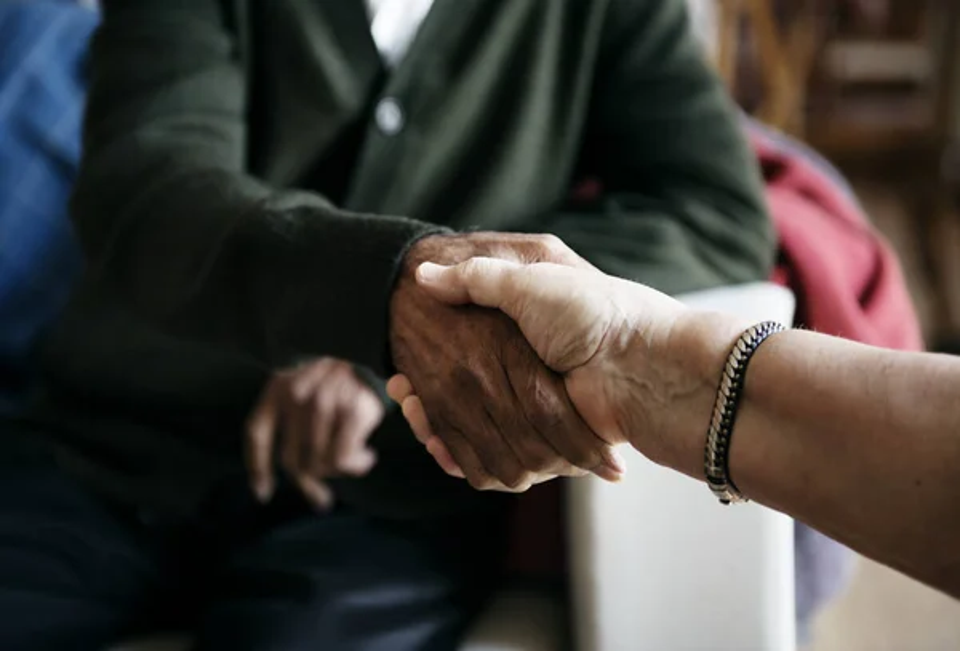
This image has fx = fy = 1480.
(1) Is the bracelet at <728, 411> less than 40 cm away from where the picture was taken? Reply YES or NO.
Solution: NO
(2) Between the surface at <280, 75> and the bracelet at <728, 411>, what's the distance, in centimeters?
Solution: 34.4 cm
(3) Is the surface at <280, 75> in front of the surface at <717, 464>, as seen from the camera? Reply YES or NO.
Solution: NO
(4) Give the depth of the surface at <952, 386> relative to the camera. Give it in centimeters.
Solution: 49.2 cm
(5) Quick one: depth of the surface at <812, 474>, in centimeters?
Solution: 51.8 cm
